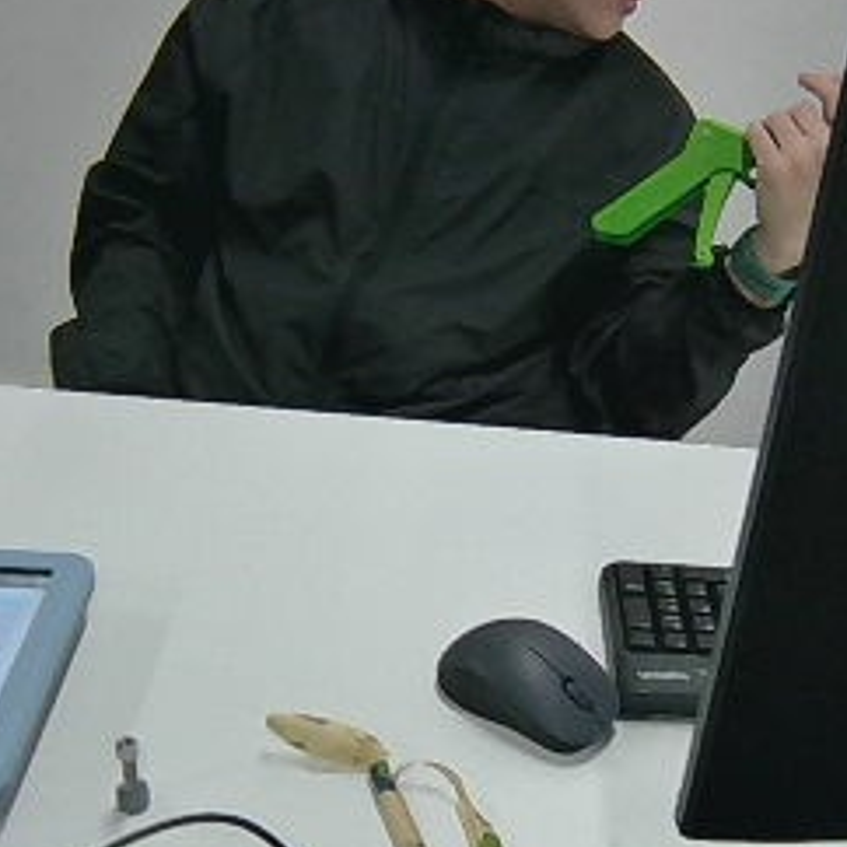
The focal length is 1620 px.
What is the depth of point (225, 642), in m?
0.918
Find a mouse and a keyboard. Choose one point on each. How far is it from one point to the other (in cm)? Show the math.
Mouse: at (526, 677), depth ~ 86.6 cm
Keyboard: at (659, 607), depth ~ 94.9 cm
Difference across the image ~ 8.5 cm
Depth difference = 94.9 - 86.6 = 8.3 cm
Straight-line distance = sqrt(difference across the image**2 + depth difference**2) = sqrt(8.5**2 + 8.3**2) = 11.9 cm
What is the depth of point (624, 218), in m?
1.316
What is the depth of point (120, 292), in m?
1.462
